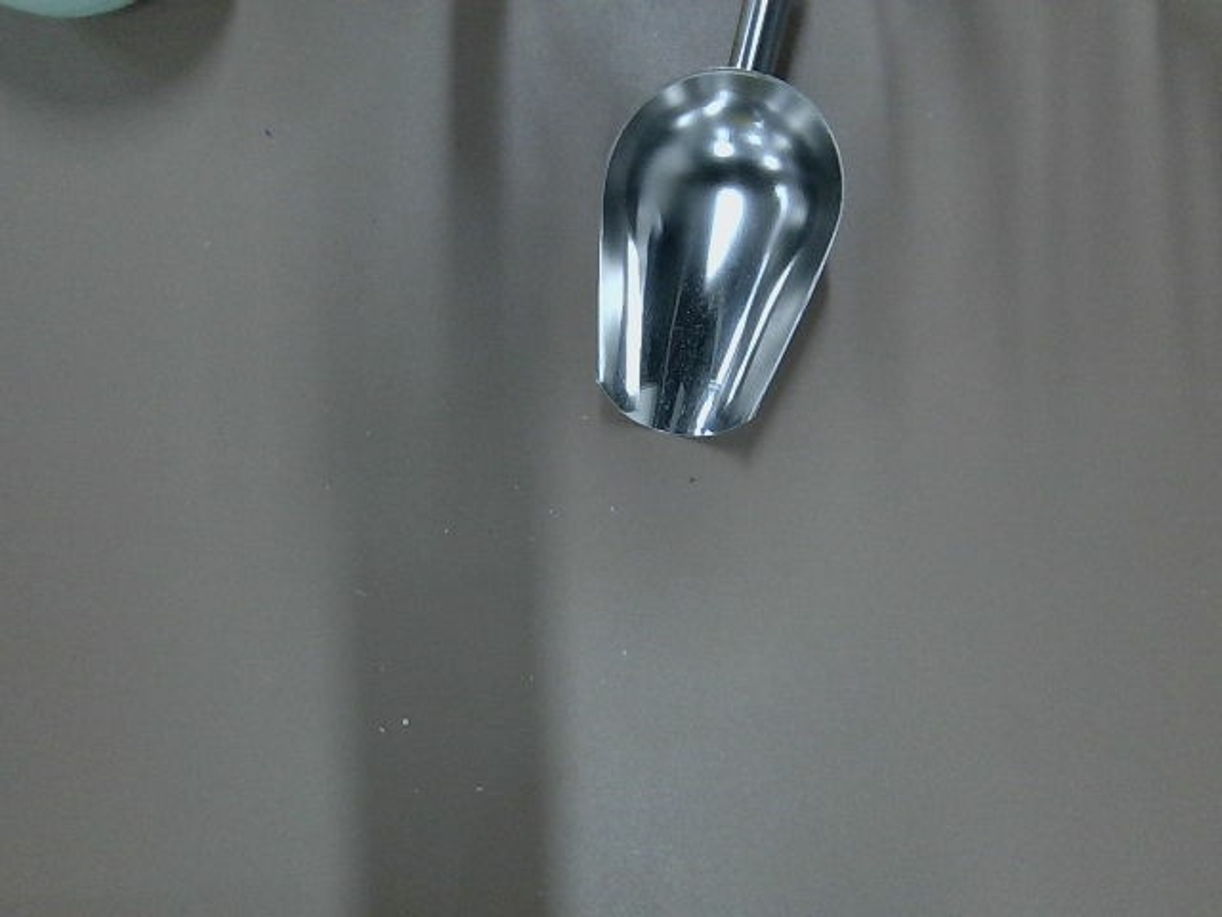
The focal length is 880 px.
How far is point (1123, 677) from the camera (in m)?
0.381
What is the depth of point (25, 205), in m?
0.410
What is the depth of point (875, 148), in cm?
39.6
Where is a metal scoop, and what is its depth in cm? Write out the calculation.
Position in the image: (722, 172)
Endpoints: (710, 435), (729, 61)
Size in pixels = sqrt((729 - 710)**2 + (435 - 61)**2) = 374 px
Physical size ~ 15.1 cm
Depth = focal length * physical size / size in pixels = 880 * 15.1 / 374 = 35.5 cm
